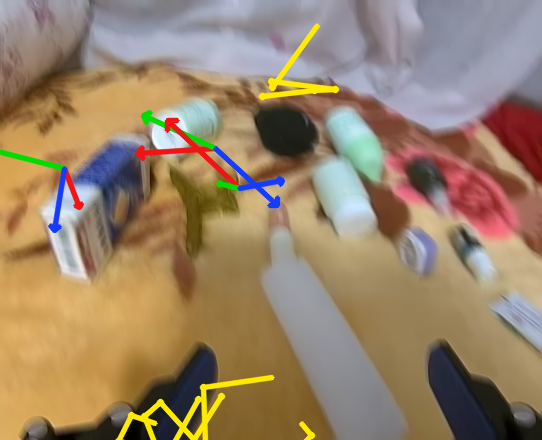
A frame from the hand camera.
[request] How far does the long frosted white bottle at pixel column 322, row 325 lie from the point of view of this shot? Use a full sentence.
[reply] The distance from the camera to the long frosted white bottle at pixel column 322, row 325 is 14.2 centimetres.
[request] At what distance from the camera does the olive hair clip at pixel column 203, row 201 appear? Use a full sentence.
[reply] From the lens, the olive hair clip at pixel column 203, row 201 is about 26.0 centimetres away.
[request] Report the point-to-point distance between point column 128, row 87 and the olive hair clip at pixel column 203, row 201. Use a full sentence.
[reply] Measured point to point, point column 128, row 87 and the olive hair clip at pixel column 203, row 201 are 34.0 centimetres apart.
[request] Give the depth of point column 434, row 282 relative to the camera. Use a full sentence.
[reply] In camera coordinates, point column 434, row 282 has a depth of 23.4 centimetres.
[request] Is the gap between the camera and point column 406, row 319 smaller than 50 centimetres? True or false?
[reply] true
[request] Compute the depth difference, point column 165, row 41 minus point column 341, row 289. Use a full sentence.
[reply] From the camera, point column 165, row 41 is more distant than point column 341, row 289 by 30.2 centimetres.
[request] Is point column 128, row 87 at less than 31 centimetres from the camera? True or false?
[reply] false
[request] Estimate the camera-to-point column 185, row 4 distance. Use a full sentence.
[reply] Along the camera's viewing axis, point column 185, row 4 is 48.2 centimetres out.
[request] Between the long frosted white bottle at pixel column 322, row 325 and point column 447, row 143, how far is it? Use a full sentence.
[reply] distance from point column 447, row 143 to the long frosted white bottle at pixel column 322, row 325 is roughly 45.7 centimetres
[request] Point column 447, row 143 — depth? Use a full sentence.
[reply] The distance from the camera to point column 447, row 143 is 47.1 centimetres.
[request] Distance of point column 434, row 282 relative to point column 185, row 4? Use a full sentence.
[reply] The 3D distance between point column 185, row 4 and point column 434, row 282 comes to 58.7 centimetres.
